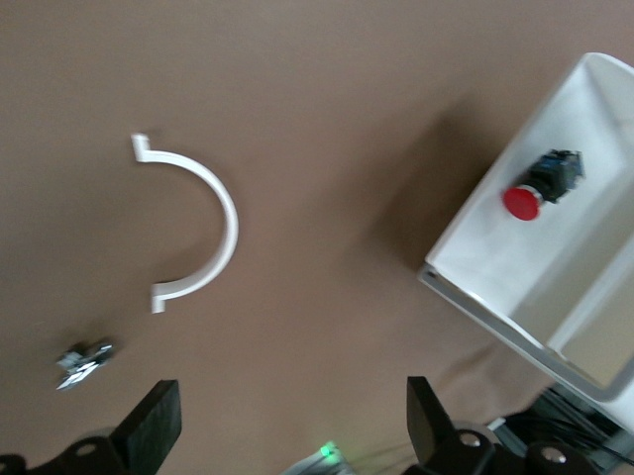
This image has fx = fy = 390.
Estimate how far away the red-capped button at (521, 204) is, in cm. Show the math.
Real span ≈ 3.2 cm
Edges: (521, 188), (521, 219)
Apparent span = 219 - 188 = 31 px
Distance = focal length × real span / apparent span = 390 × 3.2 / 31 = 40.3 cm
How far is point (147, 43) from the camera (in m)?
0.353
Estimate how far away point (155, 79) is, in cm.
36.5
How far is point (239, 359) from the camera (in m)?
0.515
